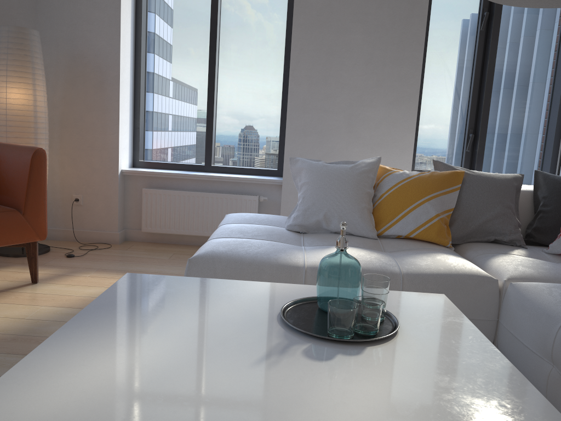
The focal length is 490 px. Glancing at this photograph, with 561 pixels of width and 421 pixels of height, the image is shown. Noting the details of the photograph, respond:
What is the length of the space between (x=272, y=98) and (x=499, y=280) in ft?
8.73

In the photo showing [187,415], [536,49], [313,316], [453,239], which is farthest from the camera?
[536,49]

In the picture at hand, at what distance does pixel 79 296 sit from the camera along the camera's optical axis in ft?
8.82

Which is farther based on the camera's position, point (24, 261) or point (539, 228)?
point (24, 261)

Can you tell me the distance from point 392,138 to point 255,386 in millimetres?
3077

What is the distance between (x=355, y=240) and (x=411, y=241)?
0.30 meters

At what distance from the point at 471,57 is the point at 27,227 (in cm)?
361

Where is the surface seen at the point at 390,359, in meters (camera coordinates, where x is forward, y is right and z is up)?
(1.13, 0.25, -0.35)

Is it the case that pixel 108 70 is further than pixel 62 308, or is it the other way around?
pixel 108 70

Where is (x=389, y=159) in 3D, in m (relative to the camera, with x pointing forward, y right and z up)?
(3.79, 0.85, 0.40)

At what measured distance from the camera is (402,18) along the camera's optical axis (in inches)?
143

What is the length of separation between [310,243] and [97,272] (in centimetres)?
150

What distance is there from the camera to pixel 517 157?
422cm

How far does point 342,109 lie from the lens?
374 centimetres

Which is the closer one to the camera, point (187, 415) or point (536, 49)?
point (187, 415)

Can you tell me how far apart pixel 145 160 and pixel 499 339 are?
3.24m

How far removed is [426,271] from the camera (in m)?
2.08

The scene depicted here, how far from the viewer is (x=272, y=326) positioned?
1.28 metres

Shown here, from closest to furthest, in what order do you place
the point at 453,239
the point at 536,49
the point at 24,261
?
the point at 453,239, the point at 24,261, the point at 536,49

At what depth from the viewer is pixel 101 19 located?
12.1ft

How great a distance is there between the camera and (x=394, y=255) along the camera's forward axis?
2290mm

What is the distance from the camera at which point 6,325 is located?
2.24 meters

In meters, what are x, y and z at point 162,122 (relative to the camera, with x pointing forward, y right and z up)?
(4.24, -1.03, 0.77)
